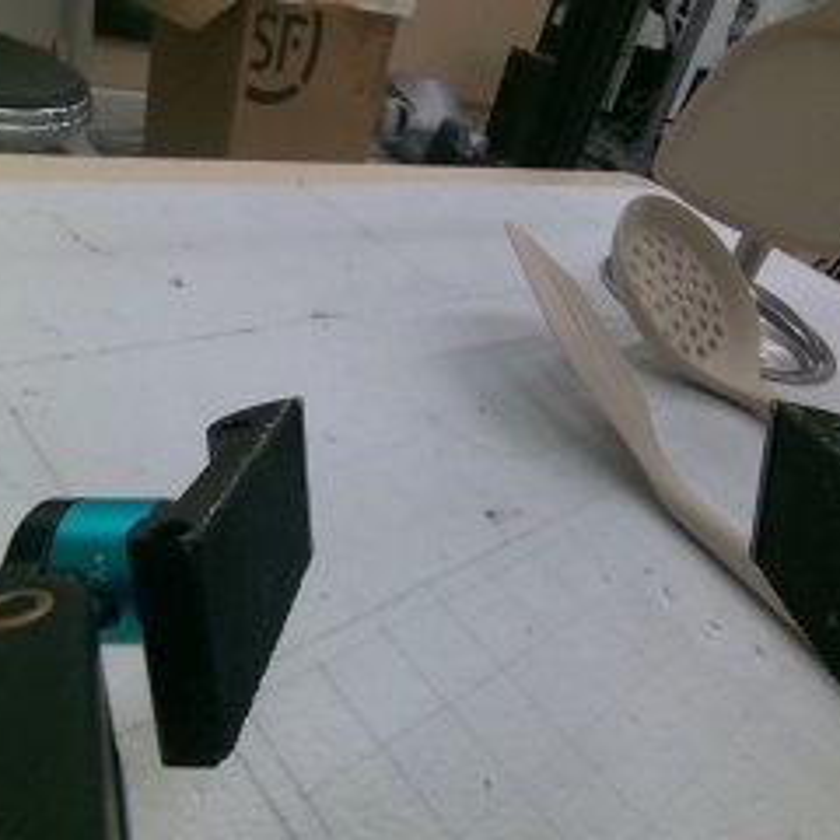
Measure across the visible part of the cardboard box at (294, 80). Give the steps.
Real span ≈ 54.4 cm
Edge pixels: (152, 80), (383, 80)
Apparent span = 383 − 152 = 231 px
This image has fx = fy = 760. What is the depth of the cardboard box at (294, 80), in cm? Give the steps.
Depth = focal length × real span ÷ apparent span = 760 × 54.4 ÷ 231 = 179.0 cm
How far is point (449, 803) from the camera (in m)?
0.158
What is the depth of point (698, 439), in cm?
32.1
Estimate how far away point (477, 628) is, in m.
0.199
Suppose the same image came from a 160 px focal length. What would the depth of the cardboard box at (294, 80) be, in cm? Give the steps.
Depth = focal length × real span ÷ apparent span = 160 × 54.4 ÷ 231 = 37.7 cm
